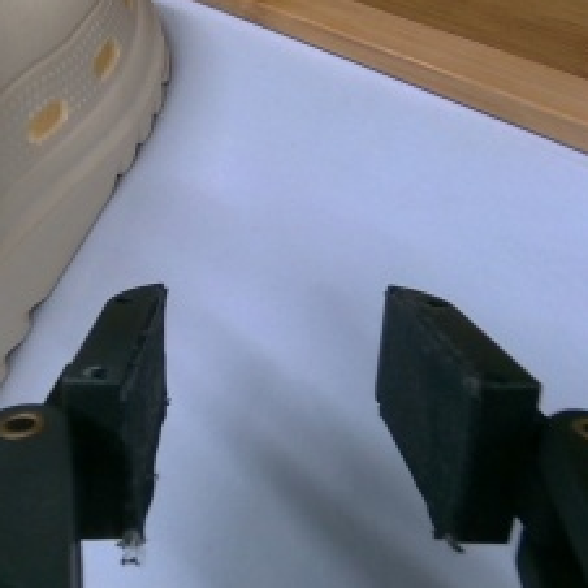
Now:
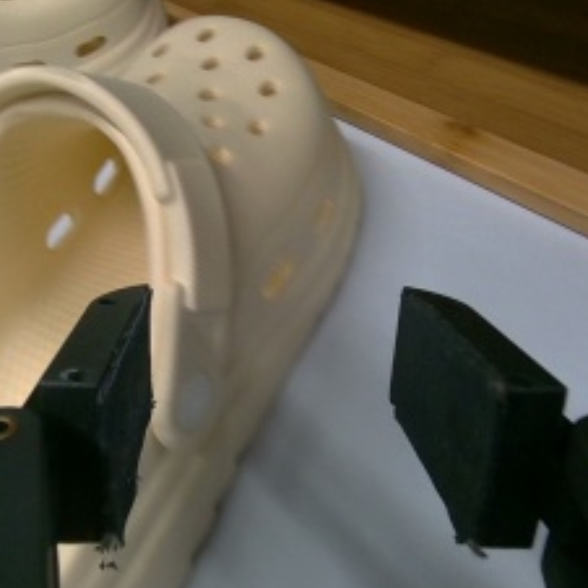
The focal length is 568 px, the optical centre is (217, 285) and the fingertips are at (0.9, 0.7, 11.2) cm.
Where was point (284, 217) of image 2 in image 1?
[49, 54]
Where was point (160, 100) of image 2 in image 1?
out of view
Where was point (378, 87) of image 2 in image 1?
out of view
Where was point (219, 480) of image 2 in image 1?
[9, 334]
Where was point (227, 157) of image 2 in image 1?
out of view
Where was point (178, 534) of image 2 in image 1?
out of view
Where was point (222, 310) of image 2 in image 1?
out of view
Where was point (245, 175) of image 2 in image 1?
out of view
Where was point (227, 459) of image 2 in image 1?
[14, 312]
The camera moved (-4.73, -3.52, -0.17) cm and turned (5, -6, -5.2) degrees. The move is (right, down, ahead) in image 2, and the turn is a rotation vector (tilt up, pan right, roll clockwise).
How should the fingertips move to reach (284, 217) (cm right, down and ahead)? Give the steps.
Match in image 1: (49, 54)
Lens distortion: small
Corrected for the turn = (49, 54) rotated by (-5, 6, 5.2) degrees = (134, 104)
Parallax in x = 134 − 284 = -150 px
Pixels from centre = 134 − 217 = -83 px
Depth = (focal length × move right − pixels from centre × move ahead) / parallax = (568 × (-4.73) − (-83) × (-0.17)) / (-150) = (-2686.64 − 14.11) / (-150) = -2700.75 / (-150) = 18.0 cm
Right of the camera = (x − centre x) × depth / focal length = (284 − 217) × 18.0 / 568 = 2.1 cm
Down from the camera = (y − centre y) × depth / focal length = (217 − 285) × 18.0 / 568 = -2.2 cm
From the fingertips = (right, down, depth) − fingertips = (2.1, -2.2, 18.0) − (0.9, 0.7, 11.2) = (1.2, -2.9, 6.8) cm
Is that point where the fingertips would close? no
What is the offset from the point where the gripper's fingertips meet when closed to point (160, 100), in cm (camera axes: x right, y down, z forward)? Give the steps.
Match in image 1: out of view, so can't triangulate
Estimated depth ≈ 14.9 cm
Right of the camera = (x − centre x) × depth / focal length = (160 − 217) × 14.9 / 568 = -1.5 cm
Down from the camera = (y − centre y) × depth / focal length = (100 − 285) × 14.9 / 568 = -4.9 cm
From the fingertips = (right, down, depth) − fingertips = (-1.5, -4.9, 14.9) − (0.9, 0.7, 11.2) = (-2.4, -5.6, 3.7) cm
Is that point where the fingertips would close? no
